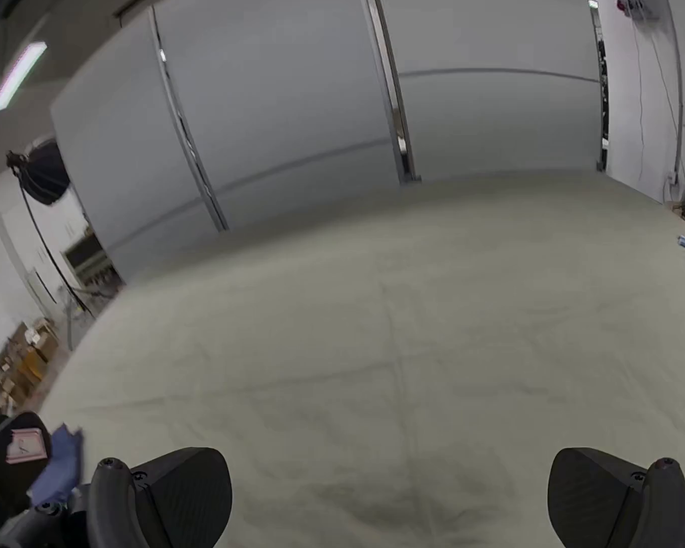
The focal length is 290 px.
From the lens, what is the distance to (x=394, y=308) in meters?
0.432

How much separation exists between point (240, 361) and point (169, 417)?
0.513 ft

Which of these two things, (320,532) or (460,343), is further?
(460,343)

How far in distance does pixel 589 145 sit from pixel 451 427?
181.6 cm

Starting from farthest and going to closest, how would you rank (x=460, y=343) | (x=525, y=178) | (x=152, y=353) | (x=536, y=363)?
(x=525, y=178)
(x=152, y=353)
(x=460, y=343)
(x=536, y=363)

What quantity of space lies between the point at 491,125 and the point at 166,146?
1.644 m

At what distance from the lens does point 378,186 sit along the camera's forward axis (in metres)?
1.404

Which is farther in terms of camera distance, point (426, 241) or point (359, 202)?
point (359, 202)

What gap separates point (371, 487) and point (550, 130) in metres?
1.714

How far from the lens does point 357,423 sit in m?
0.291

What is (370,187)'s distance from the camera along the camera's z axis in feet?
4.611

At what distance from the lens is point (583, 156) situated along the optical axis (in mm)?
1174

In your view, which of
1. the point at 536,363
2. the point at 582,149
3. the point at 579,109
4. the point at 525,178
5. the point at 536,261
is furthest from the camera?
the point at 582,149

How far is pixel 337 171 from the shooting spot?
137.1 centimetres

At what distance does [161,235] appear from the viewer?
1548mm

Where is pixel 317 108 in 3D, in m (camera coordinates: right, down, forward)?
(-0.138, -0.775, 1.217)

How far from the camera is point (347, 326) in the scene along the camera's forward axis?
428 mm

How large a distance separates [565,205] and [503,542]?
0.773 m

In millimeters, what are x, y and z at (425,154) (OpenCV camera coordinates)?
(377, -592, 1285)

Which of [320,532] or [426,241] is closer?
[320,532]

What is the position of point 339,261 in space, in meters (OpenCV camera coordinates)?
(-0.007, -0.027, 0.605)

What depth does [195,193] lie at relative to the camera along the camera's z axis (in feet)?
4.666

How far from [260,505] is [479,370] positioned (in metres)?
0.300
